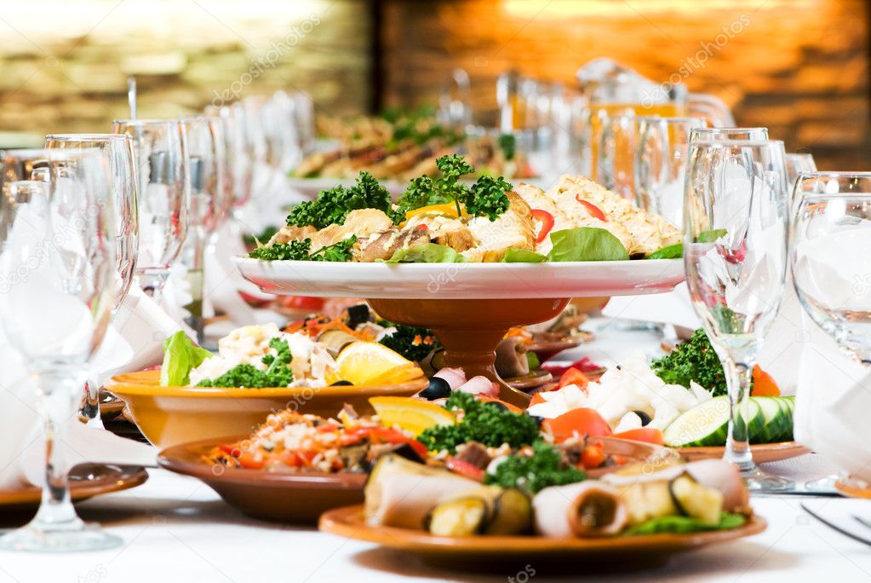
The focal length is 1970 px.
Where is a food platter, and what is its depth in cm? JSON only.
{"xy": [463, 277], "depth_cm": 132.9}
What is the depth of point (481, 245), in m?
1.413
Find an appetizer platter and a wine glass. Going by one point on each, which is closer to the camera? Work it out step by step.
Appetizer platter: at (468, 253), depth ~ 139.2 cm
Wine glass: at (736, 268), depth ~ 117.2 cm
Depths: 117.2 < 139.2
Closer: wine glass
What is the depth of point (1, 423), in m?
1.138
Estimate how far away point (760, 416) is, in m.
1.244
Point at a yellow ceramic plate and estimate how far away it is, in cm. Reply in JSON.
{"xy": [231, 404], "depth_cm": 122.0}
